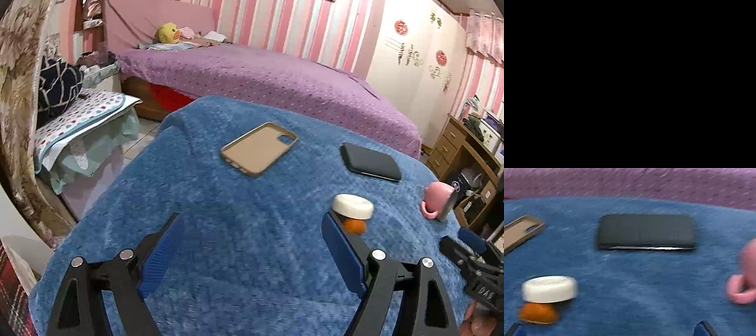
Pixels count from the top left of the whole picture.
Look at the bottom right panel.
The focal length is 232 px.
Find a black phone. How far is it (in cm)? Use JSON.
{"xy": [645, 236], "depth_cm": 33.6}
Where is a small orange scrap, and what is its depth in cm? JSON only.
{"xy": [537, 314], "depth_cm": 23.4}
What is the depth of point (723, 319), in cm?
22.0
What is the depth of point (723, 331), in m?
0.208
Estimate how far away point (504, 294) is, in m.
0.283
